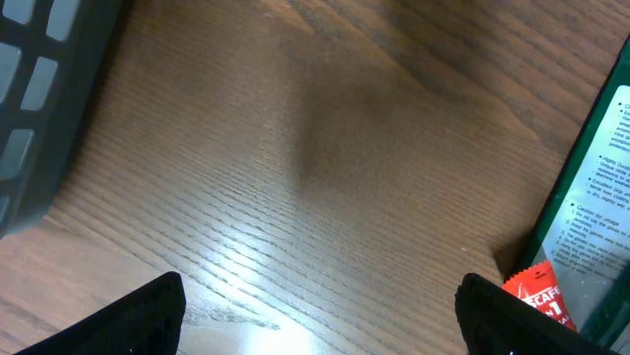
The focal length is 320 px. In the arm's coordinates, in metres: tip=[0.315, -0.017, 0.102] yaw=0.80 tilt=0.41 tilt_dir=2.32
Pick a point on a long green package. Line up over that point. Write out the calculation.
Long green package: at (581, 238)
Where the gripper would land: (311, 223)
Gap right in the image ≈ 0.165 m
Gap up in the image ≈ -0.005 m
Image right, in the arm's axes = (cos(yaw), sin(yaw)) = (cos(0.80), sin(0.80)) = (0.697, 0.717)
Image up, in the arm's axes = (-sin(yaw), cos(yaw)) = (-0.717, 0.697)
Move = gap right · image right + gap up · image up = 0.165 · (0.697, 0.717) + (-0.005) · (-0.717, 0.697) = (0.119, 0.115) m
New position = tip + move = (0.315, -0.017) + (0.119, 0.115) = (0.434, 0.098) m
Length of the move = √(0.119² + 0.115²) = 0.165 m
Lined up to begin with (within 0.02 m)? 0.165 ≥ 0.02, so no
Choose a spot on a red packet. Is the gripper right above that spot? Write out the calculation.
Red packet: at (533, 285)
Where the gripper would land: (311, 223)
Gap right in the image ≈ 0.135 m
Gap up in the image ≈ -0.035 m
Image right, in the arm's axes = (cos(yaw), sin(yaw)) = (cos(0.80), sin(0.80)) = (0.697, 0.717)
Image up, in the arm's axes = (-sin(yaw), cos(yaw)) = (-0.717, 0.697)
Move = gap right · image right + gap up · image up = 0.135 · (0.697, 0.717) + (-0.035) · (-0.717, 0.697) = (0.119, 0.072) m
New position = tip + move = (0.315, -0.017) + (0.119, 0.072) = (0.434, 0.055) m
Length of the move = √(0.119² + 0.072²) = 0.139 m
Lined up (within 0.02 m)? 0.139 ≥ 0.02, so no
